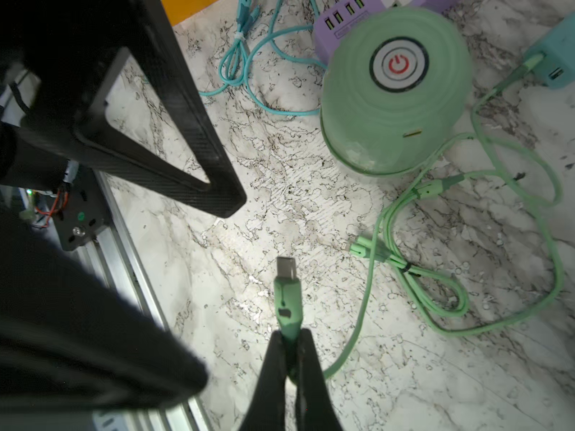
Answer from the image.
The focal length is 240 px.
How far are the marble desk at 291,208 and the mint green grinder at 395,93 from each other?
(1) 8 cm
(2) 26 cm
(3) 46 cm
(4) 15 cm
(4) 15 cm
Given the marble desk at 291,208 and the green plug at 287,295, return the one closer to the camera.
(1) the green plug
(2) the marble desk
(1) the green plug
Next: the mint green grinder at 395,93 or the spot at pixel 217,220, which is closer to the camera?
(1) the mint green grinder at 395,93
(2) the spot at pixel 217,220
(1) the mint green grinder at 395,93
The spot at pixel 227,298 nearer to the lens than the spot at pixel 290,371?
(1) Yes
(2) No
(2) No
Camera-to-spot at pixel 358,54 range?
(1) 13 cm
(2) 35 cm
(3) 22 cm
(4) 57 cm
(1) 13 cm
Report the depth value at the spot at pixel 520,152.
(1) 14 cm
(2) 21 cm
(2) 21 cm
What's the z-distance of the spot at pixel 266,344 from the camera?
(1) 7 cm
(2) 13 cm
(3) 24 cm
(3) 24 cm
the spot at pixel 271,80 further than 10 cm from cam
(1) Yes
(2) No
(1) Yes
